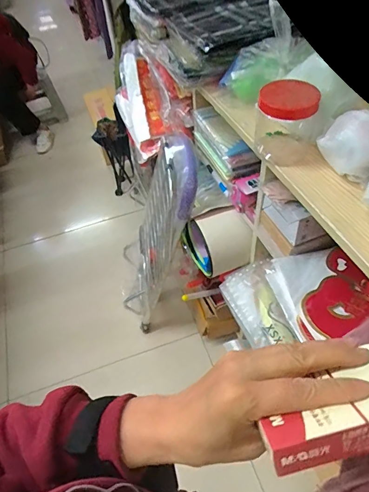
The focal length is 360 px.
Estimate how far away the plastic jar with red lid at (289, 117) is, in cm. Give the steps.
Edges: (289, 79), (289, 166)
True span ≈ 16.2 cm
Span in the image = 166 − 79 = 87 px
Distance = focal length × true span ÷ span in the image = 360 × 16.2 ÷ 87 = 67.0 cm
